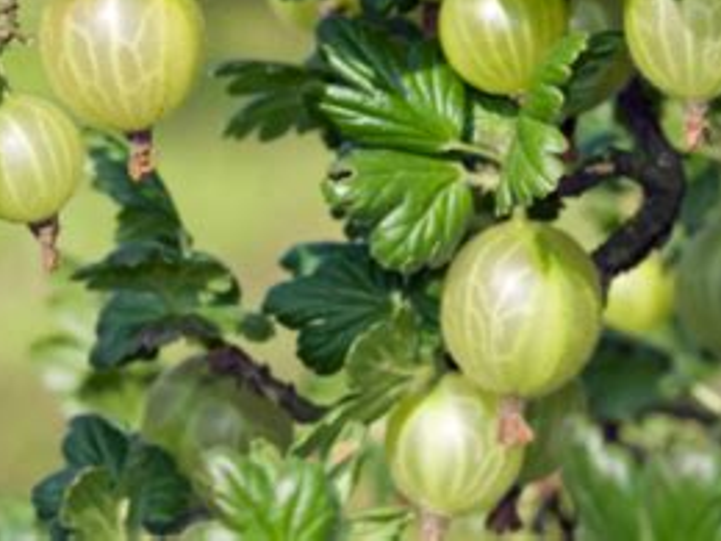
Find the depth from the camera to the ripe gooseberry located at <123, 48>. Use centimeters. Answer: Around 40.4 cm
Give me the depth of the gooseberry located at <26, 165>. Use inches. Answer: Around 16.3 in
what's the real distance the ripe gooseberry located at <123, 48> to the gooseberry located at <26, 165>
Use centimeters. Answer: Around 2.1 cm
